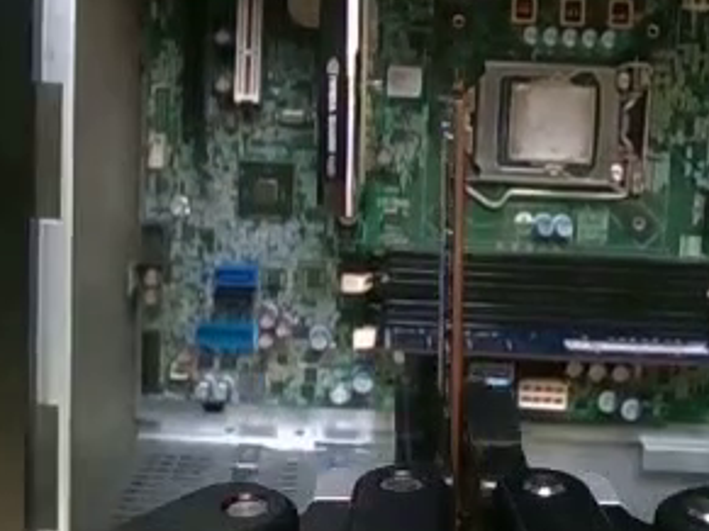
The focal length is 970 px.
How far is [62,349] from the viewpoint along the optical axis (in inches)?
9.23

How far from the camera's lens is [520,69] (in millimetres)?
362

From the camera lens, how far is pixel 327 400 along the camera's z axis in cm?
39.5

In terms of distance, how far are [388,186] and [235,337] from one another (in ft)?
0.279

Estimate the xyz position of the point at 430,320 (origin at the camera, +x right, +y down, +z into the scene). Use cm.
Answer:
(2.9, 2.1, 37.7)

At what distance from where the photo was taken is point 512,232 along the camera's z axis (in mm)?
380

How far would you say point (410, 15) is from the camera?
1.195ft

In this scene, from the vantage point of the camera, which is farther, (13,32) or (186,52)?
(186,52)

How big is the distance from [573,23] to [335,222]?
0.120 metres

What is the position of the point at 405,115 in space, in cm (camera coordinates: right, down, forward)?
(2.0, -5.9, 37.2)

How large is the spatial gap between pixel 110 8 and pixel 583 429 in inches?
9.89

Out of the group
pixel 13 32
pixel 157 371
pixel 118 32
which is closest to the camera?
pixel 13 32

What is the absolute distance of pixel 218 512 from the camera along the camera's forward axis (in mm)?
113

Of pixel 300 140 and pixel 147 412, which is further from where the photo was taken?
pixel 147 412

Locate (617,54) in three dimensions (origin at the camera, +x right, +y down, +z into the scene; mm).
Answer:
(102, -82, 364)

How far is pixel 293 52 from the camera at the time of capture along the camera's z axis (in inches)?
14.33

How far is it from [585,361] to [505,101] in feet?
0.349

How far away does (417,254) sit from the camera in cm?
37.7

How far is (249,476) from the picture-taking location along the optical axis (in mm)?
378

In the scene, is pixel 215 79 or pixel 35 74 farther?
pixel 215 79

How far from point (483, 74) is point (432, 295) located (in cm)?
8.8

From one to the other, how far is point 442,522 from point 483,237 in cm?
27.5

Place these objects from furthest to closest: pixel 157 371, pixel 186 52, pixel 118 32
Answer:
pixel 157 371 > pixel 186 52 > pixel 118 32
